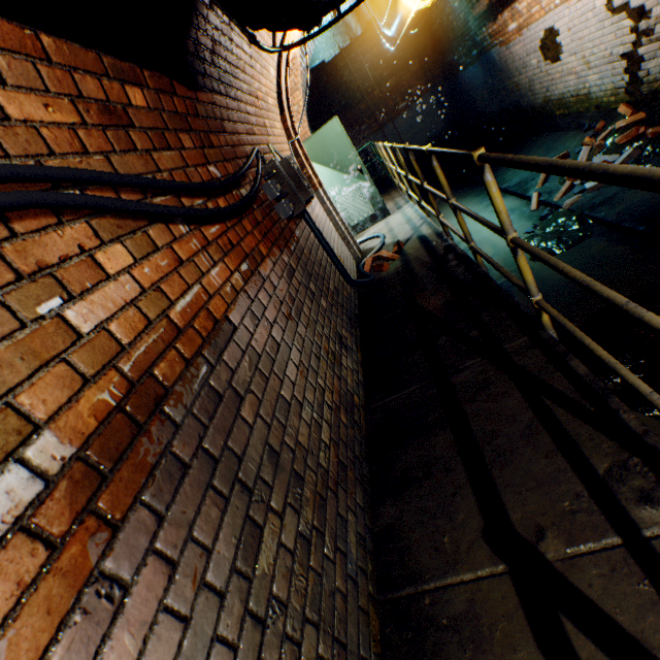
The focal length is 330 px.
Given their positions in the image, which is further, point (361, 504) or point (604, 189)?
point (604, 189)

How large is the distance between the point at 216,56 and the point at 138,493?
3145mm

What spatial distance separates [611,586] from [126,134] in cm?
252

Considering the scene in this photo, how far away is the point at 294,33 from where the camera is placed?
17.0ft

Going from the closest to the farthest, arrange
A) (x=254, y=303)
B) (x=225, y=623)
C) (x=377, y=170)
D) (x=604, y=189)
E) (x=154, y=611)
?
(x=154, y=611) < (x=225, y=623) < (x=254, y=303) < (x=604, y=189) < (x=377, y=170)

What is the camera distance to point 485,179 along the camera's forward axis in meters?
1.75

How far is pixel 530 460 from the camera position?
1.63m

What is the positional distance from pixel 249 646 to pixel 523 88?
9.85 m

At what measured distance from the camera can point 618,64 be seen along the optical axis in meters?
4.71

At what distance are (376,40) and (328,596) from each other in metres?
14.4

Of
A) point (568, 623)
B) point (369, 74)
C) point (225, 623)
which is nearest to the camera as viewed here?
point (225, 623)

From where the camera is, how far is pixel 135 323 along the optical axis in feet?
3.46

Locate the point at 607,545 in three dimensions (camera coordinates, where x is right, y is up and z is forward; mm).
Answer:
(1046, -809, 1242)

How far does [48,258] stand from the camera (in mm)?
881

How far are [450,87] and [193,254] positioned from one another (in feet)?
43.1

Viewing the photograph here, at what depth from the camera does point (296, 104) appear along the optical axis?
648cm

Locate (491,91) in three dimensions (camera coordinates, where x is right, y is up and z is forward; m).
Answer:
(4.21, 6.23, 8.62)

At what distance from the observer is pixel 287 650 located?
101cm

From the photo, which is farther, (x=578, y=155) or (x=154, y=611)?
(x=578, y=155)

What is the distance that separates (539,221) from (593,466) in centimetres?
501

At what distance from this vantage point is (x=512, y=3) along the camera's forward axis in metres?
6.02

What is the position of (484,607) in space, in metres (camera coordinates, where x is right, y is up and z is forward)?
(0.61, -1.10, 1.31)

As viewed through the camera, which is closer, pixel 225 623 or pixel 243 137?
pixel 225 623
